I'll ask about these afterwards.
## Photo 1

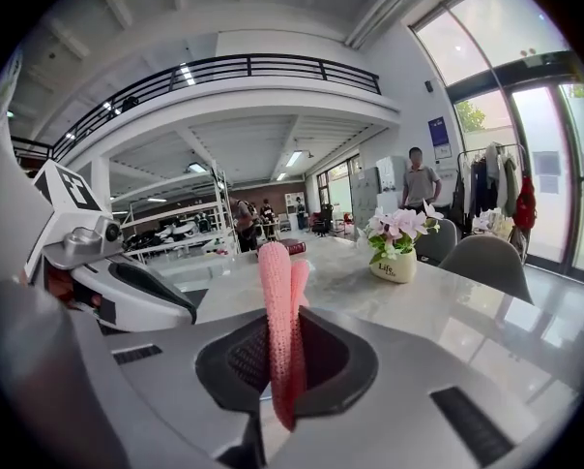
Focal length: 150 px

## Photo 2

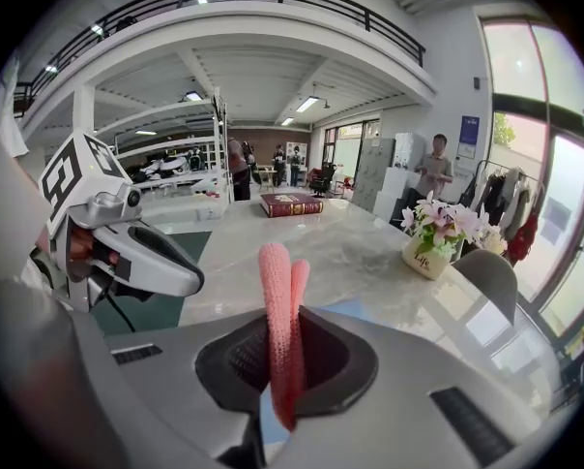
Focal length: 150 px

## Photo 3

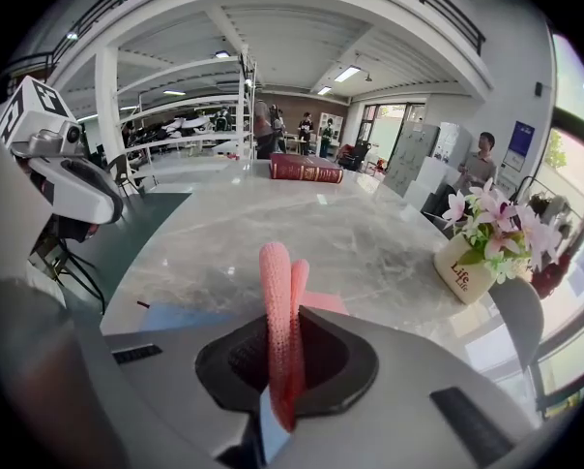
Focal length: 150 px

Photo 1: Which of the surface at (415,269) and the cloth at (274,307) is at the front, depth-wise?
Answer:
cloth at (274,307)
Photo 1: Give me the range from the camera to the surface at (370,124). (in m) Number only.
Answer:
2.665
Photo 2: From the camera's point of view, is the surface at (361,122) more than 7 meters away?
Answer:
Nope.
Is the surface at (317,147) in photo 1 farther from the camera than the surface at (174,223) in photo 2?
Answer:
Yep.
